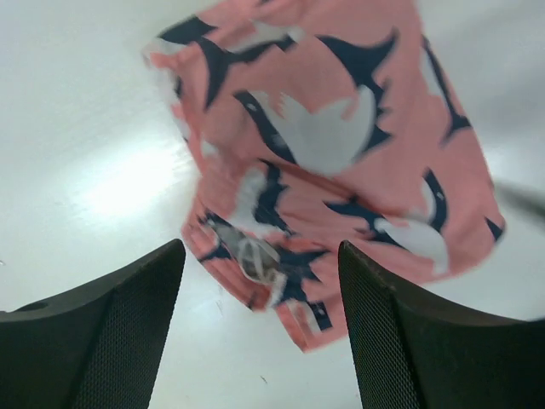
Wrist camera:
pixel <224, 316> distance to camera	13.5 inches
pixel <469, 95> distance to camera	12.5 inches
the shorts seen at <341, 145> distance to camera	9.8 inches
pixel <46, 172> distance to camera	11.3 inches
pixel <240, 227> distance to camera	10.3 inches
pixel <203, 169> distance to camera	10.3 inches
